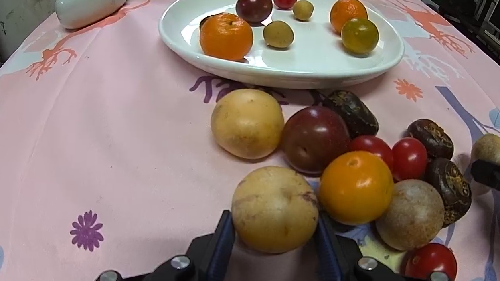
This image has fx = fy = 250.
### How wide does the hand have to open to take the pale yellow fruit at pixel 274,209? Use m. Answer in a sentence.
For the pale yellow fruit at pixel 274,209, the width is 0.038 m.

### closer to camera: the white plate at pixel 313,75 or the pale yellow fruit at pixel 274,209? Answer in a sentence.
Comparing the white plate at pixel 313,75 with the pale yellow fruit at pixel 274,209, the nearer to the camera is the pale yellow fruit.

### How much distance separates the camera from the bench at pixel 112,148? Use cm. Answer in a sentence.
From the viewpoint of this photo, the bench at pixel 112,148 is 14.8 cm away.

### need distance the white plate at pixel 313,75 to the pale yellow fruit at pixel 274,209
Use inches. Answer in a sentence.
Measured in 3D, the distance from the white plate at pixel 313,75 to the pale yellow fruit at pixel 274,209 is 3.7 in.

